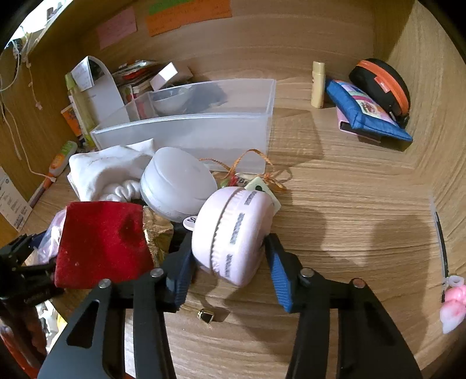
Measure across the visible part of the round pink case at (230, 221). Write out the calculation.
Actual size ≈ 5.4 cm
Opposite edges: (213, 272), (242, 187)
Size in pixels = √((242 - 213)² + (272 - 187)²) = 90 px
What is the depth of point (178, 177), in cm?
13.9
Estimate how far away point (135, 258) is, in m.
0.101
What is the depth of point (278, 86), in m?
0.343
